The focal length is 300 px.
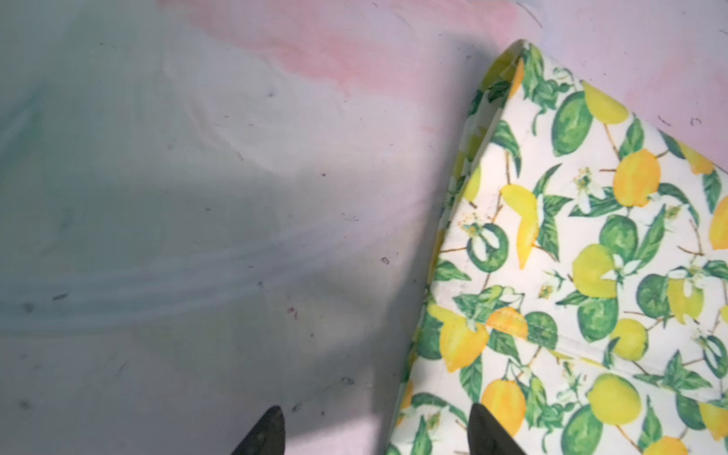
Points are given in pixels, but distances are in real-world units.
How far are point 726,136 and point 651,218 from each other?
10.8 cm

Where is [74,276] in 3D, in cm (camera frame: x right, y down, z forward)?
(-9.7, 1.5, 10.4)

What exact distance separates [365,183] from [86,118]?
0.101 meters

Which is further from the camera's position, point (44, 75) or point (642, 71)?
point (642, 71)

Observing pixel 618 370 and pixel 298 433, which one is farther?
pixel 618 370

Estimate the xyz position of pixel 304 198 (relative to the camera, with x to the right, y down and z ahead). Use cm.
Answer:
(-2.4, -1.1, 12.1)

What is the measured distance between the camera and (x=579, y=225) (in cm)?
12.7

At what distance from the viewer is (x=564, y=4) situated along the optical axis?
15.7cm

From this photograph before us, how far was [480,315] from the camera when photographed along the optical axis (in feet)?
0.388

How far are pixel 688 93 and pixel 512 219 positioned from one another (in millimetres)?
157

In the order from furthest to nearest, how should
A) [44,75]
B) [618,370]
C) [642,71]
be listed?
[642,71]
[618,370]
[44,75]

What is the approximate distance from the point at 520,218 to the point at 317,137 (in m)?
0.090

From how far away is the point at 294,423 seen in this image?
11.1 centimetres

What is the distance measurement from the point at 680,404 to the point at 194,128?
0.834 feet

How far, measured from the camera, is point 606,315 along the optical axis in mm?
132

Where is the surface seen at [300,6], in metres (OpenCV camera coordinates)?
(-0.026, -0.087, 0.129)

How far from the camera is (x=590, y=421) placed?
0.130 metres

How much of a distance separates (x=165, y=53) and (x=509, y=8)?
0.518 feet

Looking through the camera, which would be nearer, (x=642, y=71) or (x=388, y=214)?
(x=388, y=214)

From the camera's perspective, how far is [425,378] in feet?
0.363

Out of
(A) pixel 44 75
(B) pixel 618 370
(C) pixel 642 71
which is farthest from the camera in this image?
(C) pixel 642 71

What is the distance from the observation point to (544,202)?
12.3 cm

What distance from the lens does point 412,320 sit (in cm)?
12.5
